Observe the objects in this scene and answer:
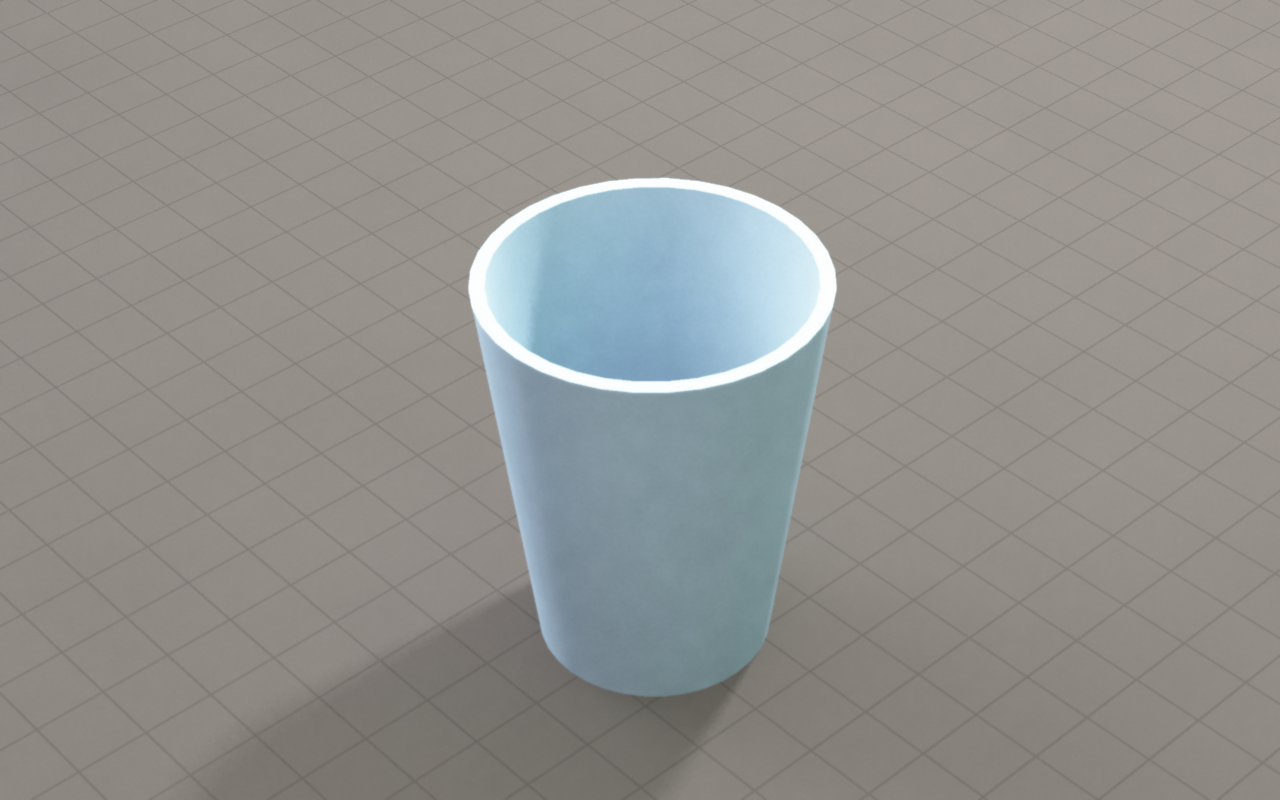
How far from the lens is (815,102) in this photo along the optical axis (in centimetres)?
71.8

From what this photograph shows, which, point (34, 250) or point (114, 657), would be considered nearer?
point (114, 657)

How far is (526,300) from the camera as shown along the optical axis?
0.52m

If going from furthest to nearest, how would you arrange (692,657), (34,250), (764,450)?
(34,250), (692,657), (764,450)

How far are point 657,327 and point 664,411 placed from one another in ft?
0.23

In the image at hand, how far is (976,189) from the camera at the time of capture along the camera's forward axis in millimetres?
681

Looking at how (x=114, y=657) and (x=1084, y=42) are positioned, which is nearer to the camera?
(x=114, y=657)

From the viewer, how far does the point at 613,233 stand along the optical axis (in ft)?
1.71

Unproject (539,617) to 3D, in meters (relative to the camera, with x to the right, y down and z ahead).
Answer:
(-0.022, 0.048, 0.538)

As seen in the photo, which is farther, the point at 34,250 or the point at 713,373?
the point at 34,250

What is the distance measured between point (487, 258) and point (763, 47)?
26.8 cm

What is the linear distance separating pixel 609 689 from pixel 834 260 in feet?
0.56

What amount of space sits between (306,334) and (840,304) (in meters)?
0.14

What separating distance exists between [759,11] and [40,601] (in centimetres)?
31.7

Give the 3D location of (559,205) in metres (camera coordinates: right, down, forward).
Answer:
(-0.017, -0.041, 0.512)

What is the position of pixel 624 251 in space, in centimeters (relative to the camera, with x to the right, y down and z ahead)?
(-0.3, -3.2, 52.4)

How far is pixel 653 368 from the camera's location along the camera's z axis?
21.25 inches

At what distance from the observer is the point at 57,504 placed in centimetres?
57.9

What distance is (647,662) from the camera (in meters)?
0.52

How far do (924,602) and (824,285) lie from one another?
0.10m

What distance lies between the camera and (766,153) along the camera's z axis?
0.70 metres

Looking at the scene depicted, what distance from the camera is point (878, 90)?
0.72 metres

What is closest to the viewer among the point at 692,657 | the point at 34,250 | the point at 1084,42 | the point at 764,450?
the point at 764,450
